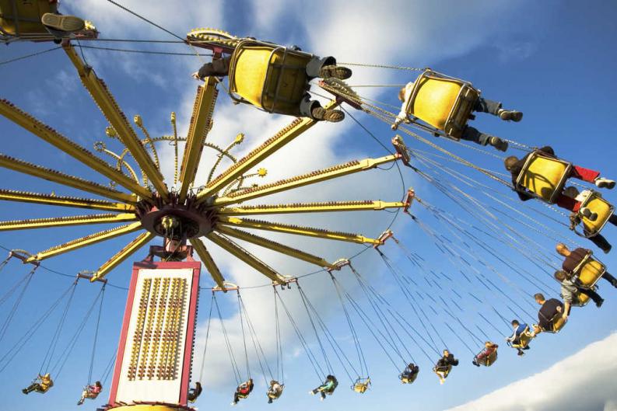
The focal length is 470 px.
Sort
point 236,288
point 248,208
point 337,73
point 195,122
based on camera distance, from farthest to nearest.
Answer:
point 236,288 → point 248,208 → point 195,122 → point 337,73

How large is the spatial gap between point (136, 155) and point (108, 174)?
3.49 ft

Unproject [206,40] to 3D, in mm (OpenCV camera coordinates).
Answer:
(-1998, -3249, 9203)

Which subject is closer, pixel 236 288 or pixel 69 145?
pixel 69 145

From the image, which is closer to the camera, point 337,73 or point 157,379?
point 337,73

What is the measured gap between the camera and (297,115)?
752 cm

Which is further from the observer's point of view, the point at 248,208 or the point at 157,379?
the point at 248,208

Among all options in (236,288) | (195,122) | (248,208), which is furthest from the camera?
(236,288)

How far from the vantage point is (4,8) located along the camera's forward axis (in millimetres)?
6910

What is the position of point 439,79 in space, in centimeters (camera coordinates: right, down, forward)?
(195, -188, 700)

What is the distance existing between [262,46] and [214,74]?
1064 millimetres

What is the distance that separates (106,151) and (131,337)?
22.9 feet

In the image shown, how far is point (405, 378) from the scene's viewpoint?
1778cm

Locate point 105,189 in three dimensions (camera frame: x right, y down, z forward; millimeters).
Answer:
(-6428, -517, 14859)

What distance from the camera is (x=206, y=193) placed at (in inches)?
612

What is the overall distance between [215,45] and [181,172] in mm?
6617

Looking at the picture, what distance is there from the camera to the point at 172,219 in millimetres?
15750

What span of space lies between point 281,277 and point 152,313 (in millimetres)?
7044

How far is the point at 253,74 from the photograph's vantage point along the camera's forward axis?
24.1ft

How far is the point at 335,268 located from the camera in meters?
19.9

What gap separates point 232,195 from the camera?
16234 millimetres

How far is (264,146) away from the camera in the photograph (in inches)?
533

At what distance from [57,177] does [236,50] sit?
29.9 feet
